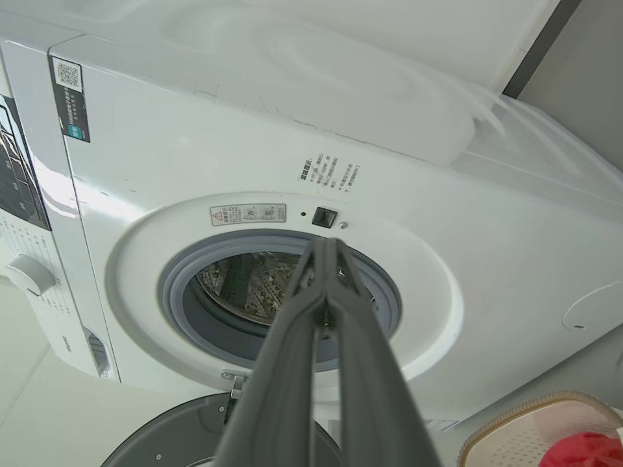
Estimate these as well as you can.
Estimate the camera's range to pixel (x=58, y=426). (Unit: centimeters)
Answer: The camera is 105.1 centimeters from pixel (x=58, y=426).
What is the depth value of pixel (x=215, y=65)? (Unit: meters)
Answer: The depth is 0.293 meters.
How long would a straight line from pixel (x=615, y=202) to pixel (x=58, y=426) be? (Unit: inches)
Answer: I get 60.7 inches.
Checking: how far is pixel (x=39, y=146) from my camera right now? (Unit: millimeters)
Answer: 284 millimeters.
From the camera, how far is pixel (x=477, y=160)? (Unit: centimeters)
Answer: The camera is 31.3 centimeters from pixel (x=477, y=160).
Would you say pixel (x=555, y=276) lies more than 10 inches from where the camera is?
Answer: Yes.
